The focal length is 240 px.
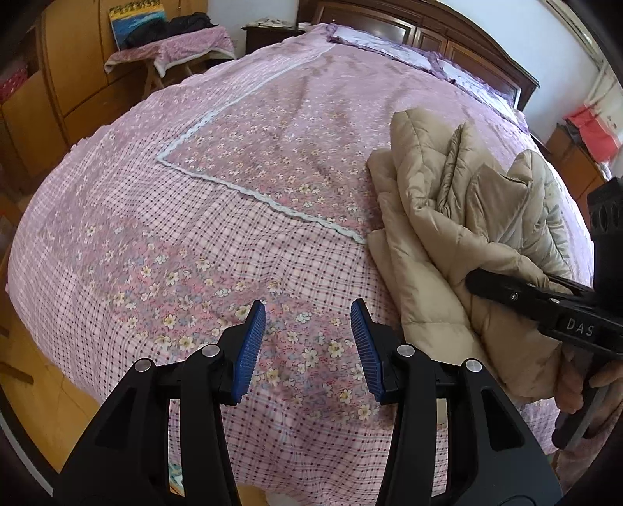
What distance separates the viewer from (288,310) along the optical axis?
168 millimetres

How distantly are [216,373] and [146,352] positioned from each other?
104 millimetres

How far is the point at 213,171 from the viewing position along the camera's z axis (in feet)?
0.780

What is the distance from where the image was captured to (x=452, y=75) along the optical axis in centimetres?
98.9

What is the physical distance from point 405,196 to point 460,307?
0.310 feet

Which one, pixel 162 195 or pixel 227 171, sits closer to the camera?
pixel 162 195

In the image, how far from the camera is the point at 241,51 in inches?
51.72

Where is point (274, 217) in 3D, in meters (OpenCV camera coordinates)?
(-0.031, -0.030, 0.215)

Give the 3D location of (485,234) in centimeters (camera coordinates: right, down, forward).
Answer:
(12.6, -1.2, 13.5)

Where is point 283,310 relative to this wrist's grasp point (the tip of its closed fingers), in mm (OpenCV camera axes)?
(-18, 8, 37)

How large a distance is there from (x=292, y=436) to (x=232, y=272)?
0.417ft

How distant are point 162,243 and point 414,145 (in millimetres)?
233

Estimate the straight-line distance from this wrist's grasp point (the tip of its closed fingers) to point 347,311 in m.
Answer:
0.055

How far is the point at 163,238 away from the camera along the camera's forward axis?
0.593 feet

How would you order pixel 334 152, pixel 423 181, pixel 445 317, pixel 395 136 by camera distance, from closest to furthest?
pixel 445 317
pixel 423 181
pixel 395 136
pixel 334 152

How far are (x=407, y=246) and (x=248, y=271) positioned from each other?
0.404ft

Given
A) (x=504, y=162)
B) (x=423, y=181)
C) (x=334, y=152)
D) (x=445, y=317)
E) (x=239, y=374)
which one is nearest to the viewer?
(x=239, y=374)

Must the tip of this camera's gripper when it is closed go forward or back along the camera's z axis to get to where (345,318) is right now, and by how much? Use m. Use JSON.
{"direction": "forward", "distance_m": 0.042}

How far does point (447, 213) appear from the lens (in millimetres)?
156

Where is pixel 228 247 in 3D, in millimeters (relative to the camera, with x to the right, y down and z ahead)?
(-66, -3, 190)

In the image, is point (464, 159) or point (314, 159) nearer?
point (464, 159)

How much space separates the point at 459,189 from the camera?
153 mm

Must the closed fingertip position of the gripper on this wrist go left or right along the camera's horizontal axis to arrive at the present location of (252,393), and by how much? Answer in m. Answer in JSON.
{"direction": "left", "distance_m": 0.034}

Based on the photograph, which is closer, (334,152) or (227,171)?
(227,171)

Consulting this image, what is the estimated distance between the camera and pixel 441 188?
168 millimetres

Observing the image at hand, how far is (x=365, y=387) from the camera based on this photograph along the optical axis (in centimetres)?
13.9

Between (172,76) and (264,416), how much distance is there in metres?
1.875
